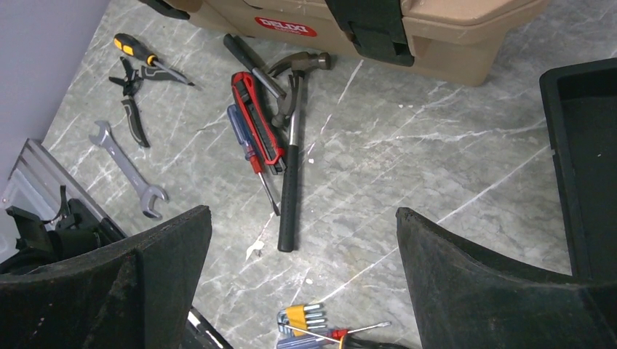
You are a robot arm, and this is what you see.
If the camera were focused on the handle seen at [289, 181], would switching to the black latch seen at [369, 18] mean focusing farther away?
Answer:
No
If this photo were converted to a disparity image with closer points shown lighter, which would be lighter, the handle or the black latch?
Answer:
The black latch
